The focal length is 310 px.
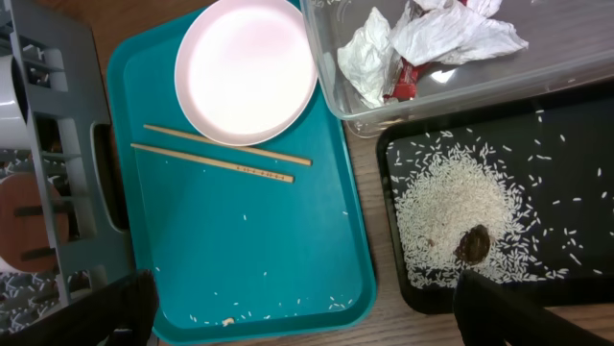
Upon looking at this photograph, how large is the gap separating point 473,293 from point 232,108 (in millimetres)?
357

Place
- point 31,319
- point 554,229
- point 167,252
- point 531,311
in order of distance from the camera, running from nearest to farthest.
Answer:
point 531,311, point 554,229, point 167,252, point 31,319

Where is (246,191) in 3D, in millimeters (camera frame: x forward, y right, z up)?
(389, -73, -25)

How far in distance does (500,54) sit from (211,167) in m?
0.34

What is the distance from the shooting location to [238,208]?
39.1 cm

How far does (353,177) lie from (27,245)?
1.176ft

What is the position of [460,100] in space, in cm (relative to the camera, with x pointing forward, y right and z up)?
(27.2, 13.7, 6.2)

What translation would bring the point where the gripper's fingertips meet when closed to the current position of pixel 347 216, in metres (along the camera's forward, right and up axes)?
(0.262, 0.050, -0.017)

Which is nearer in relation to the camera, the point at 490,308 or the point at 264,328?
the point at 490,308

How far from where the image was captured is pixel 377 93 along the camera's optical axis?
0.34m

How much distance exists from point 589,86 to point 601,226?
0.437 ft

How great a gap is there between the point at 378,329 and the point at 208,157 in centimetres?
28.9

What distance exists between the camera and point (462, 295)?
9.0cm

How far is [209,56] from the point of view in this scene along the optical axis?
40.3 cm

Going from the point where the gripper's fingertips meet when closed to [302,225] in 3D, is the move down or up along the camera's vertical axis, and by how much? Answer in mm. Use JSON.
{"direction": "down", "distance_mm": 29}

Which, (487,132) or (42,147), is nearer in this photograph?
(487,132)

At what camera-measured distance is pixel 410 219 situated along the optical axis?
1.107ft

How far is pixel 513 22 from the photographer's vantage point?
1.028 feet

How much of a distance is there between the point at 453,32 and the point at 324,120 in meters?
0.16

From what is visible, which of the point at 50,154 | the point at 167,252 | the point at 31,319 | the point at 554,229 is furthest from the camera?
the point at 31,319

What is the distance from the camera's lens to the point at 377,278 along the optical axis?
34.6 centimetres

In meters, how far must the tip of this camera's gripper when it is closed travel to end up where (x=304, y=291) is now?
0.29

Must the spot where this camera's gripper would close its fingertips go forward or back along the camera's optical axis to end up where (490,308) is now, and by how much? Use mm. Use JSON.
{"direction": "back", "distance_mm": 18}

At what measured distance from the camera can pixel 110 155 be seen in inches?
17.31

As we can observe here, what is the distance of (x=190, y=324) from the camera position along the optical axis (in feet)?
1.32

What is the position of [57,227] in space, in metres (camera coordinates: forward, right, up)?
(0.340, -0.273, -0.061)
